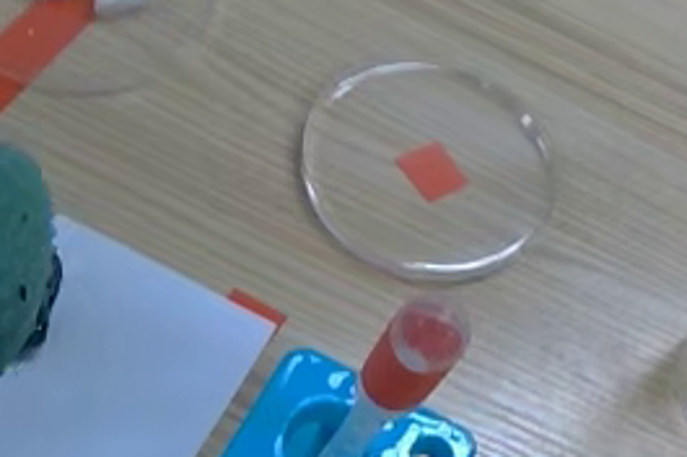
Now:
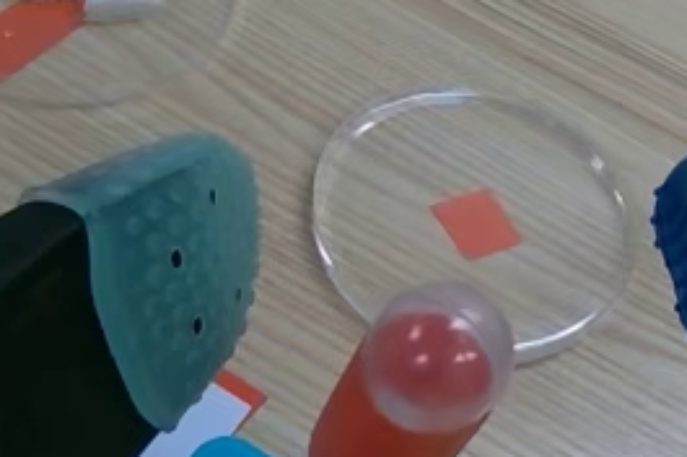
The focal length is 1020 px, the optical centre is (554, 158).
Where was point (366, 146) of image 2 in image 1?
[339, 113]
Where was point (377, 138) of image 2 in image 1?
[346, 106]
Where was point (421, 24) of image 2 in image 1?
[370, 3]
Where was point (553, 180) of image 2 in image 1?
[488, 131]
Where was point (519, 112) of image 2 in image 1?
[457, 76]
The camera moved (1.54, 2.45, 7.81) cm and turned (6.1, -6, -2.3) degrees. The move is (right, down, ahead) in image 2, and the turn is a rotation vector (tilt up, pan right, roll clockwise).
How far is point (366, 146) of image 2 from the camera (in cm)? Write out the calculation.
In image 1: (339, 113)
Lens distortion: small
Without the rotation = (339, 113) rotated by (-6.1, 6, 2.3) degrees = (448, 215)
Shift in x = 448 - 366 = 82 px
Pixels from centre = 448 - 554 = -106 px
Depth = (focal length * move right - pixels from centre * move ahead) / shift = (1020 * 1.54 - (-106) * 7.81) / 82 = (1570.8 - (-827.86)) / 82 = 2398.66 / 82 = 29.3 cm
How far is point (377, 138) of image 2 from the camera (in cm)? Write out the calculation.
In image 1: (346, 106)
Lens distortion: small
Without the rotation = (346, 106) rotated by (-6.1, 6, 2.3) degrees = (455, 209)
Shift in x = 455 - 377 = 78 px
Pixels from centre = 455 - 554 = -99 px
Depth = (focal length * move right - pixels from centre * move ahead) / shift = (1020 * 1.54 - (-99) * 7.81) / 78 = (1570.8 - (-773.19)) / 78 = 2343.99 / 78 = 30.1 cm
